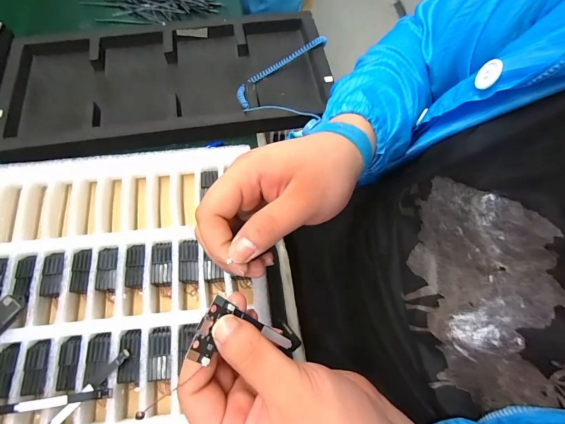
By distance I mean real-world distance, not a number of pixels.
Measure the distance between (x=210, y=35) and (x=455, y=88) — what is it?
16.13 inches

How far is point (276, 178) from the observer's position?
0.200 metres

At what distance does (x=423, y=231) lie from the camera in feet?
0.917

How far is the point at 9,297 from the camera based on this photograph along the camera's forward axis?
256 mm

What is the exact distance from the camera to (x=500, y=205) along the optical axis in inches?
8.57

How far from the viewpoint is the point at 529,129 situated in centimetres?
20.0

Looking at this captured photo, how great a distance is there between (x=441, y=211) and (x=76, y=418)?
0.336m

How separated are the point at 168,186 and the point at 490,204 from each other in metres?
0.298

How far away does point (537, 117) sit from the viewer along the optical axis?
0.652 feet

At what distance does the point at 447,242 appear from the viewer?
0.846 feet

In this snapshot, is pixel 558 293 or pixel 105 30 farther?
pixel 105 30

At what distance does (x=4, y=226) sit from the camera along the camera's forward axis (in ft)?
0.955

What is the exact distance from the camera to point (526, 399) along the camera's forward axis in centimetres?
19.3

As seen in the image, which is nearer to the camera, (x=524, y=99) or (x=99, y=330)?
(x=524, y=99)

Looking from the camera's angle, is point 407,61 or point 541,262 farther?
point 407,61

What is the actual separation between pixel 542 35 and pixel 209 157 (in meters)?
0.276

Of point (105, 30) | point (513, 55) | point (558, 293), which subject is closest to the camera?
point (558, 293)

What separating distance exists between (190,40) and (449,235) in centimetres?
48.4

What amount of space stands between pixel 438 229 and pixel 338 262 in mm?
125

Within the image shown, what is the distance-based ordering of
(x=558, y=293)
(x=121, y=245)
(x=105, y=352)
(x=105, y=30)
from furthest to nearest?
(x=105, y=30) > (x=121, y=245) > (x=105, y=352) > (x=558, y=293)

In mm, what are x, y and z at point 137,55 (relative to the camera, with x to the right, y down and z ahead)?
(-233, -251, 476)

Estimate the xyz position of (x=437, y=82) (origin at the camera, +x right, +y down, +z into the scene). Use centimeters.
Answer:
(15.6, -13.2, 31.9)

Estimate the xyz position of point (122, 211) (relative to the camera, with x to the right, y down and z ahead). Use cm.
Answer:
(-17.6, 0.0, 32.7)
